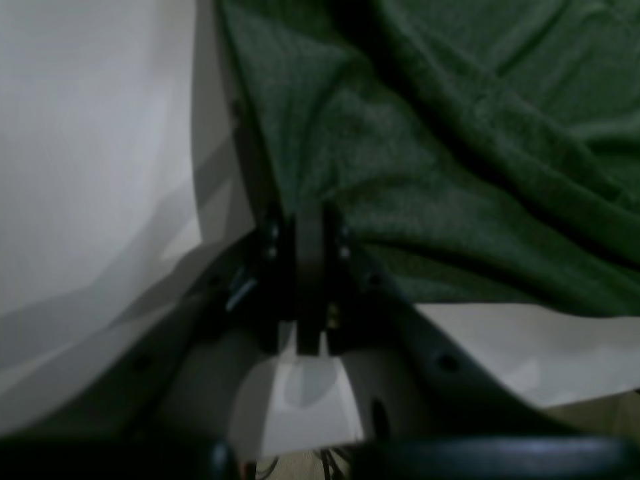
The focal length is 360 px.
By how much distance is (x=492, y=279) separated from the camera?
17.0 cm

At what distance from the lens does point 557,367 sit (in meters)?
0.200

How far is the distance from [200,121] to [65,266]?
60 millimetres

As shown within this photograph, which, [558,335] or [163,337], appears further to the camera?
[558,335]

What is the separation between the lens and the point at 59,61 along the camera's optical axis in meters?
0.098

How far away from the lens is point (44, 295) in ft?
0.308

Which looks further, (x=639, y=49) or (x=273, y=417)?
(x=639, y=49)

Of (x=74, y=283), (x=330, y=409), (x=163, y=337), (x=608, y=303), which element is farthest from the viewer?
(x=608, y=303)

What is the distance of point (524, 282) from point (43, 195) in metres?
0.191

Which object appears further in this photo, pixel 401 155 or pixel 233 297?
pixel 401 155

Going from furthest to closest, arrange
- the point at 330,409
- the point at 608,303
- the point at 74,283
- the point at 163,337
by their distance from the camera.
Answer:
the point at 608,303, the point at 330,409, the point at 74,283, the point at 163,337

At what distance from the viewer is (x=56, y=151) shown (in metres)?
0.097

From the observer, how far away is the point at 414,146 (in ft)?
0.500

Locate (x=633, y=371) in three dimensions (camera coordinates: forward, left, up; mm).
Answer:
(236, -196, -82)

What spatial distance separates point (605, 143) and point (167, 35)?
22.9 cm

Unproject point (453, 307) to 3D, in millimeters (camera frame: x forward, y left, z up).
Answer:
(159, -57, -29)

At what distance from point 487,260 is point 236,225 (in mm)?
109

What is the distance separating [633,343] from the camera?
0.236 meters

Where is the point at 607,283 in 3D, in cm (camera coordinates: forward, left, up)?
(19.8, -15.0, -2.3)

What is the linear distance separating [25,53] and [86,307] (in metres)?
0.073

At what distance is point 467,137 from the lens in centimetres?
16.0

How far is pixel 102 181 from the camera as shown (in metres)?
0.102

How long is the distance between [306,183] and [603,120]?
191 millimetres
